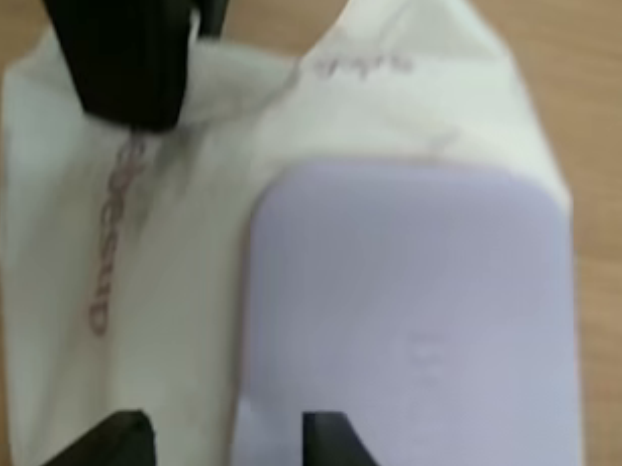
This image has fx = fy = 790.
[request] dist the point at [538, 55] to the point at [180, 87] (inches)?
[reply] 6.1
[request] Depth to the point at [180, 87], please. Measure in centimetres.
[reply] 15.2
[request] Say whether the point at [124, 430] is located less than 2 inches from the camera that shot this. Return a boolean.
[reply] False
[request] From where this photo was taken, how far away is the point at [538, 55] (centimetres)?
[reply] 26.3
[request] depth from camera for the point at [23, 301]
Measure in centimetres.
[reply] 17.9
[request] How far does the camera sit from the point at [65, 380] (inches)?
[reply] 6.5
